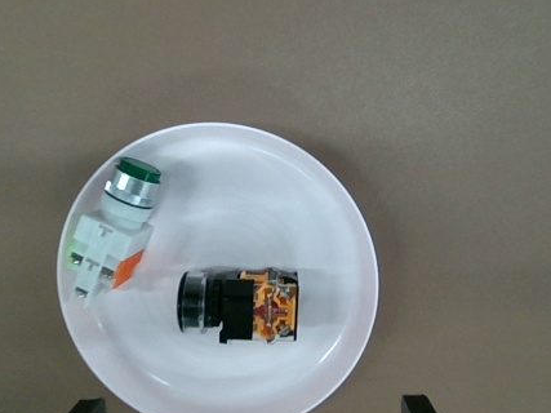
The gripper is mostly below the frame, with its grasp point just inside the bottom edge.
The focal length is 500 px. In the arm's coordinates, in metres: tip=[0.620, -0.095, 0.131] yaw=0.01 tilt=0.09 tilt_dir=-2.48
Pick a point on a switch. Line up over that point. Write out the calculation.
Switch: at (241, 306)
Spot straight below the gripper: (279, 297)
Gap right in the picture ≈ -0.020 m
Gap up in the picture ≈ -0.004 m
Picture right, in the arm's axes = (cos(yaw), sin(yaw)) = (cos(0.01), sin(0.01)) = (1.000, 0.010)
Picture up, in the arm's axes = (-sin(yaw), cos(yaw)) = (-0.010, 1.000)
Move = gap right · picture right + gap up · picture up = -0.020 · (1.000, 0.010) + (-0.004) · (-0.010, 1.000) = (-0.020, -0.004) m
New position = tip + move = (0.620, -0.095) + (-0.020, -0.004) = (0.600, -0.099) m
Distance to move = √((-0.020)² + (-0.004)²) = 0.02040 m
Already lined up (within 0.02 m)? 0.02040 ≥ 0.02, so no
